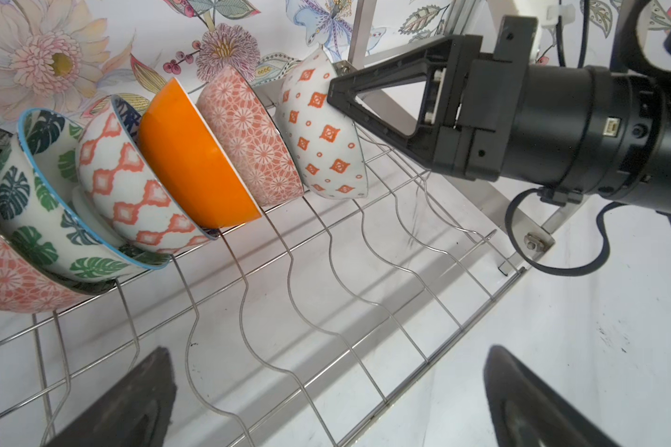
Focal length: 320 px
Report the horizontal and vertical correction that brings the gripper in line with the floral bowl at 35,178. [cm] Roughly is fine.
15 cm to the left, 2 cm up

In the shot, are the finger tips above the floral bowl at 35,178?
no

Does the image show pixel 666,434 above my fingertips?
no

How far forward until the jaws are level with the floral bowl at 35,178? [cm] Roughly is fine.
~8 cm

